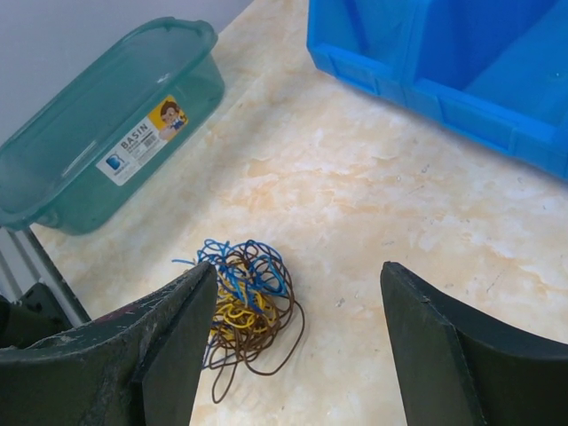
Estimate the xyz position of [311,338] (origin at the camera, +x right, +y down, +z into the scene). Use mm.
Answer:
(22, 100, 304)

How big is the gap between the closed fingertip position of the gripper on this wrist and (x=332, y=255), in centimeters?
19.4

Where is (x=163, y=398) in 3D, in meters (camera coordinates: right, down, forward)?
(-0.029, 0.045, 0.094)

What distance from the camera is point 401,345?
11.8 centimetres

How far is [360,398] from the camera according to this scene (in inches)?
10.35

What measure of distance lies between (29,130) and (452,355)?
0.690 metres

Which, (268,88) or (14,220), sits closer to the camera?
(14,220)

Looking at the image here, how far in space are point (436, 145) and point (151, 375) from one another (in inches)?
13.17

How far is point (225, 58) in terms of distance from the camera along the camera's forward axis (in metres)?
0.639

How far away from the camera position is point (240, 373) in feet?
1.032

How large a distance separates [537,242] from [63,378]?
301 millimetres

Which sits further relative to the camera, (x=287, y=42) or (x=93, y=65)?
(x=93, y=65)

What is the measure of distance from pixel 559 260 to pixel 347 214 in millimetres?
171

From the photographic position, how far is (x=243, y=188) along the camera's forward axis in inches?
17.28

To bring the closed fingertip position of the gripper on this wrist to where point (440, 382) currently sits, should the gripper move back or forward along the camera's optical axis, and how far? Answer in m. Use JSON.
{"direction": "back", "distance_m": 0.064}

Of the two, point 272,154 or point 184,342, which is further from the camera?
point 272,154

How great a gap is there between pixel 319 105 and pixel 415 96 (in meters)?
0.151

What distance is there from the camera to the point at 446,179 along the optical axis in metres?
0.329

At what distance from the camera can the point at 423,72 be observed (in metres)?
0.330

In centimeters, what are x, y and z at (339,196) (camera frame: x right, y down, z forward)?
(5.5, -1.6, 37.3)

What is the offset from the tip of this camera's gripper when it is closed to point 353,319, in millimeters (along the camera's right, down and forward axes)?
(48, 62, 148)

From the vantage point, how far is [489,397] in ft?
0.205

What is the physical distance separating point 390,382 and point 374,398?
0.016 meters

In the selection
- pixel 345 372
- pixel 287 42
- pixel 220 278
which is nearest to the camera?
pixel 345 372

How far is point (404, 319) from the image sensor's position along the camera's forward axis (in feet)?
0.377

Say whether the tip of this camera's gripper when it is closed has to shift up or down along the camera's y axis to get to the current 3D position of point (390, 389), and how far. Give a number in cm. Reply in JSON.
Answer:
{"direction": "down", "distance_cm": 10.0}

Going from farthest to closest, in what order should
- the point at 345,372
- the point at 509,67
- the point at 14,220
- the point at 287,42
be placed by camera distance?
the point at 287,42, the point at 14,220, the point at 509,67, the point at 345,372
